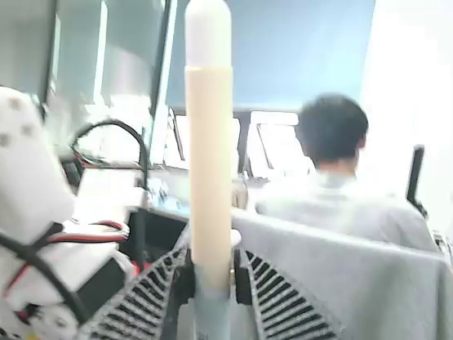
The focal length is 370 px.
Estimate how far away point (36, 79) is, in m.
2.543
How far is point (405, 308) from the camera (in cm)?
58.6
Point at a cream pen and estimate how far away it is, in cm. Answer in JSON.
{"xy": [207, 163], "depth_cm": 11.4}
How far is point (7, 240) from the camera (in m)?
0.157
